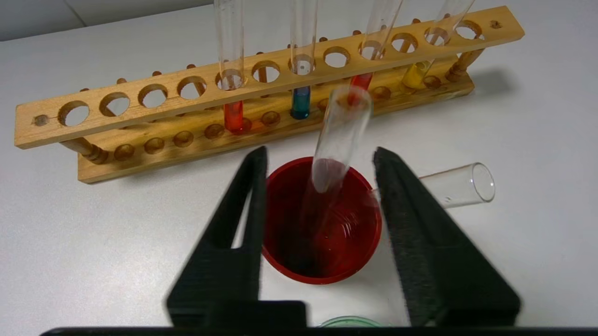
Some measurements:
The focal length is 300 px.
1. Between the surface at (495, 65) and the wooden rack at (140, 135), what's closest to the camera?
the wooden rack at (140, 135)
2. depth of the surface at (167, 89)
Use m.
approximately 0.236 m
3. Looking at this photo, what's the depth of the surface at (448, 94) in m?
approximately 0.329 m
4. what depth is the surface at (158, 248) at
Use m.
approximately 0.274 m
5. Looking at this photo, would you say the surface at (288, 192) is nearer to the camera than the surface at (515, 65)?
yep
